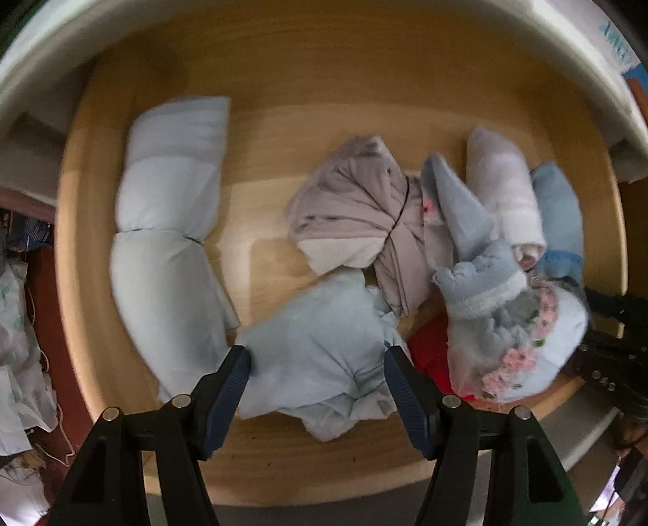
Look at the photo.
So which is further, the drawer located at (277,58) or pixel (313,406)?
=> The drawer located at (277,58).
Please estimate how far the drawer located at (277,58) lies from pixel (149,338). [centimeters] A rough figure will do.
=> 20 cm.
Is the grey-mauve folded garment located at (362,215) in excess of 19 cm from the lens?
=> No.
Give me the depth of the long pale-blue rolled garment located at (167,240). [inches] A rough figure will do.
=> 4 in.
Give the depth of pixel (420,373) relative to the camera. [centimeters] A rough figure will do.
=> 9 cm.
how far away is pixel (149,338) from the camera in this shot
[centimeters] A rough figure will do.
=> 10 cm.
